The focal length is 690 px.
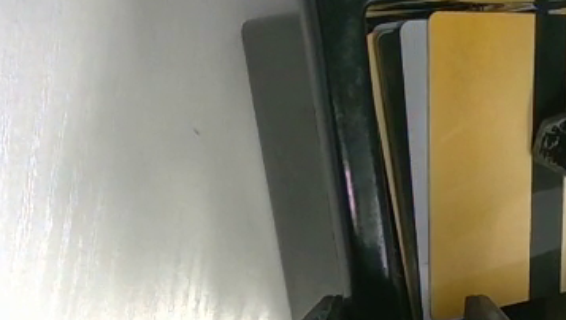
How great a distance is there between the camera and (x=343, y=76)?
0.12 metres

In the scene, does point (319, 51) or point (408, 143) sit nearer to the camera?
point (319, 51)

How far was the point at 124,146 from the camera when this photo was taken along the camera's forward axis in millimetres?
185

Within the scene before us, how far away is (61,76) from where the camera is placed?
179 millimetres

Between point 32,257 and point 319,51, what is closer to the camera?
point 319,51

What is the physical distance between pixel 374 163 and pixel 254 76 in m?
0.08

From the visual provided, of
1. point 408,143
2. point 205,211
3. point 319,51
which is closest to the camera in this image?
point 319,51

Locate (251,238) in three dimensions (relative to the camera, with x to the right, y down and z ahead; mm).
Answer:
(-8, 22, 198)

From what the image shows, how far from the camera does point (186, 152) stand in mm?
190

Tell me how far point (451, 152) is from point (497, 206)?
23 millimetres

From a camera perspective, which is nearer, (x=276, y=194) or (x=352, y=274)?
(x=352, y=274)

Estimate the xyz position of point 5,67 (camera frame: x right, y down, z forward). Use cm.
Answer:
(-6.3, -2.1, 17.5)

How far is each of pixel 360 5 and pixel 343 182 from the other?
0.101 ft

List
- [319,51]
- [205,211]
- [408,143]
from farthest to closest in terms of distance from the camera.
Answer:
[205,211] → [408,143] → [319,51]

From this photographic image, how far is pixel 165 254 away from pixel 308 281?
4.2 cm

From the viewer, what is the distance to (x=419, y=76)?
168 millimetres

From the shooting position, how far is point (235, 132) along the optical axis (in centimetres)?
19.3

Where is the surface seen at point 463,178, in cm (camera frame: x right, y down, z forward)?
(4.9, 0.5, 18.0)

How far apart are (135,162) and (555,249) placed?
0.397 feet

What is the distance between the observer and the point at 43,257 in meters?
0.18

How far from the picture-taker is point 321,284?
20.6 centimetres

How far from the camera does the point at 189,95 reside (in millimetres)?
189
